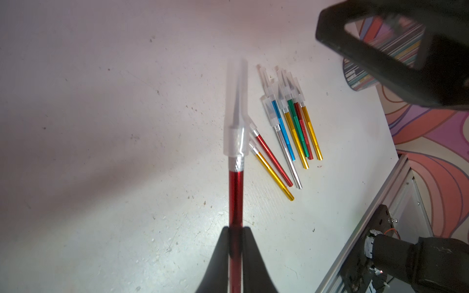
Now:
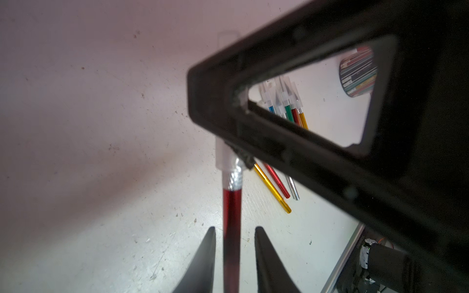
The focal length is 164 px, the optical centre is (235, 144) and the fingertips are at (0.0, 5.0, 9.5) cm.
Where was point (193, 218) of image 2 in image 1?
[203, 200]
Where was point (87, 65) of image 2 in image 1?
[112, 66]
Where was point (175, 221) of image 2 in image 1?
[187, 202]
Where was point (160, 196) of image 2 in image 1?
[174, 180]
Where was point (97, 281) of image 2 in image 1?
[123, 249]
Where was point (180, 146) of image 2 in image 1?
[190, 137]
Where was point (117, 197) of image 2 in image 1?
[138, 179]
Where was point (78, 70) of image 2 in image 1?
[104, 71]
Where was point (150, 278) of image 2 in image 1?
[166, 250]
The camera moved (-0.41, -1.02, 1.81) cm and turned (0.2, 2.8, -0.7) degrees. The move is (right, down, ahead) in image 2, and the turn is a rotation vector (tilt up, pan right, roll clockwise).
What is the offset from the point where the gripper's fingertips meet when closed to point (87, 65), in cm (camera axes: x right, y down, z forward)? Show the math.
Match in image 1: (112, 66)
Lens distortion: small
Corrected for the turn = (112, 66) rotated by (-0.2, -2.8, 0.7) degrees = (100, 62)
Parallax in x = 100 − 87 = 13 px
Pixels from centre = 100 − 235 = -135 px
Depth = (focal length × move right − pixels from centre × move ahead) ÷ parallax = (164 × (-0.41) − (-135) × 1.81) ÷ 13 = (-67.24 − (-244.35)) ÷ 13 = 177.11 ÷ 13 = 13.6 cm
Right of the camera ≈ -12.3 cm
Down from the camera ≈ -6.2 cm
Offset = (right, down, depth) − fingertips = (-12.3, -6.2, 13.6) − (0.0, 5.0, 9.5) = (-12.3, -11.2, 4.1) cm
If I closed now, would that point be between the fingertips? no
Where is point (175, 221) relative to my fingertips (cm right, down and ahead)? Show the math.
Match in image 1: (187, 202)
Lens distortion: small
Corrected for the turn = (187, 202) rotated by (-0.2, -2.8, 0.7) degrees = (177, 203)
Parallax in y = 203 − 221 = -18 px
Pixels from centre = 203 − 144 = 59 px
Depth = (focal length × move down − pixels from centre × move ahead) ÷ parallax = (164 × (-1.02) − 59 × 1.81) ÷ (-18) = (-167.28 − 106.79) ÷ (-18) = -274.07 ÷ (-18) = 15.2 cm
Right of the camera ≈ -5.5 cm
Down from the camera ≈ 6.7 cm
Offset = (right, down, depth) − fingertips = (-5.5, 6.7, 15.2) − (0.0, 5.0, 9.5) = (-5.5, 1.7, 5.7) cm
If I closed now, would that point be between the fingertips? no
